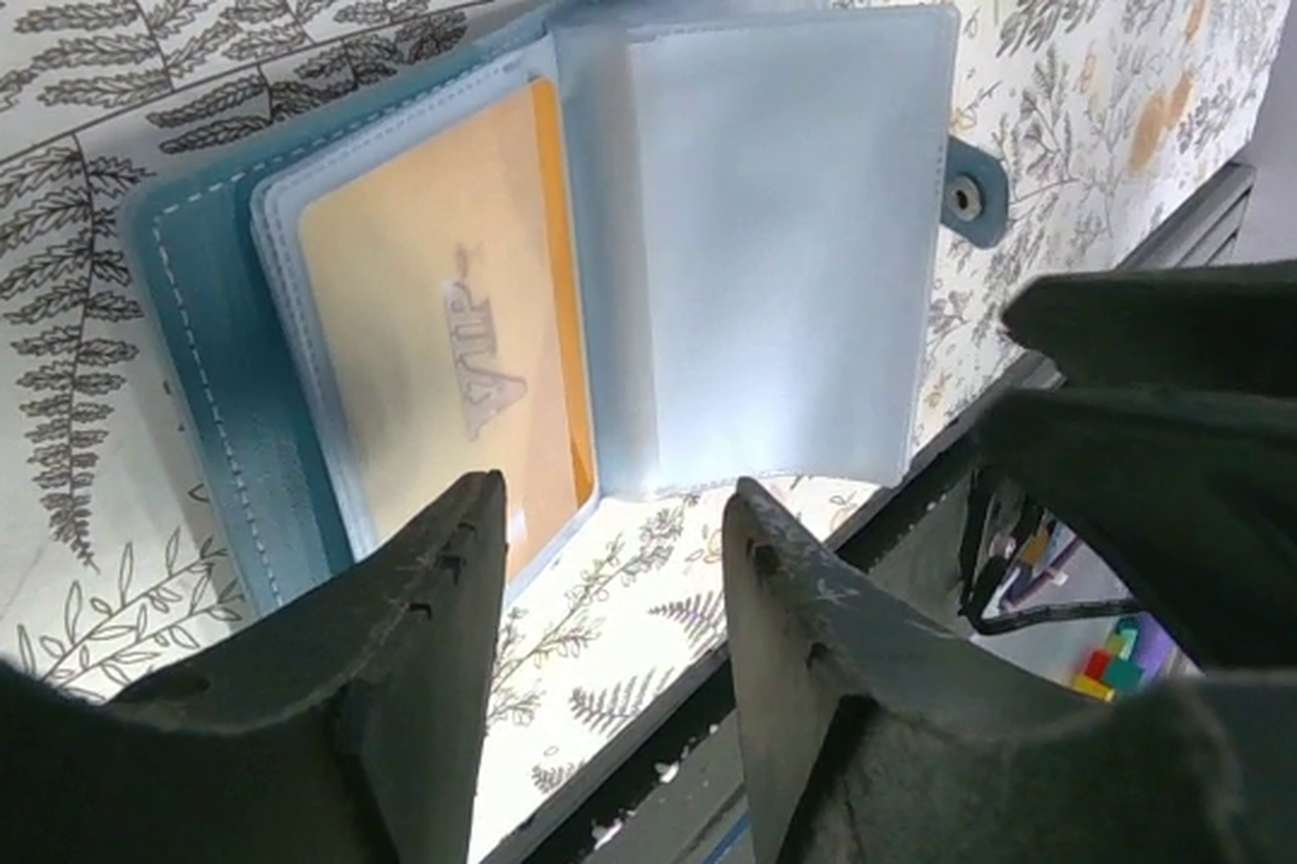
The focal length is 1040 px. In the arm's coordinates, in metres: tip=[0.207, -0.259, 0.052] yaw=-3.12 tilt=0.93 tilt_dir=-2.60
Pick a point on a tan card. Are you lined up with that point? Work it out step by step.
Tan card: pixel (436, 237)
Spot straight below the gripper: (472, 430)
Offset right in the image ≈ -0.004 m
Offset up in the image ≈ 0.034 m
Image right, in the arm's axes = (cos(yaw), sin(yaw)) = (cos(-3.12), sin(-3.12)) = (-1.000, -0.022)
Image up, in the arm's axes = (-sin(yaw), cos(yaw)) = (0.022, -1.000)
Move = offset right × image right + offset up × image up = -0.004 × (-1.000, -0.022) + 0.034 × (0.022, -1.000) = (0.005, -0.034) m
Target = tip + move = (0.207, -0.259) + (0.005, -0.034) = (0.212, -0.293) m
Distance to move = √(0.005² + (-0.034)²) = 0.034 m
Lined up (within 0.02 m)? 0.034 ≥ 0.02, so no
